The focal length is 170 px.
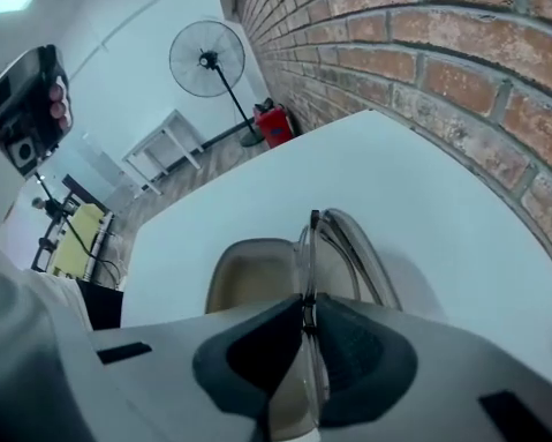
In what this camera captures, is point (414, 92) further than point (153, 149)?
No

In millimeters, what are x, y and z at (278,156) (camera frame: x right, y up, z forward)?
(2, 117, 306)

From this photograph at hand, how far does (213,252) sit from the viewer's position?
252mm

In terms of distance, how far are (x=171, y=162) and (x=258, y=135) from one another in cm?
153.6

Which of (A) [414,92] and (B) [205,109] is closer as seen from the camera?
(A) [414,92]

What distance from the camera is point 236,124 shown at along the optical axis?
90.32 inches

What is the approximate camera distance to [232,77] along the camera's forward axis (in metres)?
1.460

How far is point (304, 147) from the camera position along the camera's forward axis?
0.956ft

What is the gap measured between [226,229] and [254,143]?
1888mm

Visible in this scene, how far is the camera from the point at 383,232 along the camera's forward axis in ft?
0.534

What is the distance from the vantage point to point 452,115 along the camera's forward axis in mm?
121

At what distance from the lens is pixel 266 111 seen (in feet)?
3.456

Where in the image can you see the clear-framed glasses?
(314, 244)

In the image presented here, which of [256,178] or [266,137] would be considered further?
[266,137]

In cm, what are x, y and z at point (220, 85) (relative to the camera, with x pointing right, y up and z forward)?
(-63.3, 136.9, 152.2)

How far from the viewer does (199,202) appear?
0.332m

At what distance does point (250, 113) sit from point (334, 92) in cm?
214.6

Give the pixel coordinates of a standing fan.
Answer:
(210,53)

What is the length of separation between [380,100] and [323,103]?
0.335 metres
